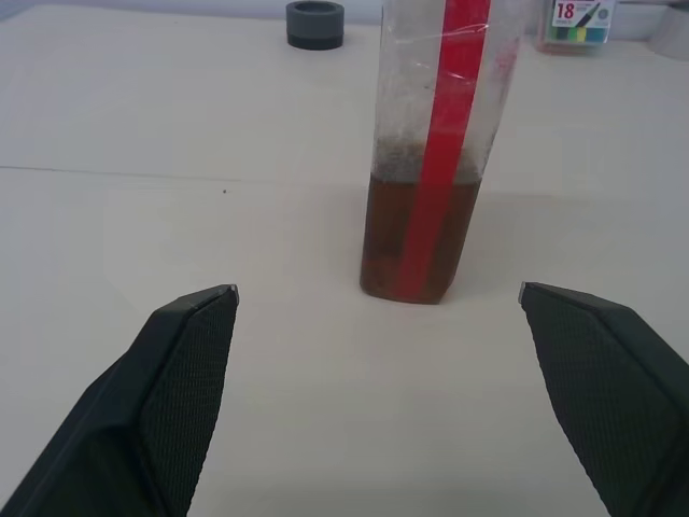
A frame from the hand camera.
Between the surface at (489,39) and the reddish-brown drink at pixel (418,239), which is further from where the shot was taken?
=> The reddish-brown drink at pixel (418,239)
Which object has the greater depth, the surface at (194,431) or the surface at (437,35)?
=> The surface at (437,35)
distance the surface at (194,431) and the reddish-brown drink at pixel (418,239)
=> About 12.4 centimetres
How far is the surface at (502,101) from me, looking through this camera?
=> About 14.4 centimetres
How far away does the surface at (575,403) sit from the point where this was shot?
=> About 7.9 centimetres
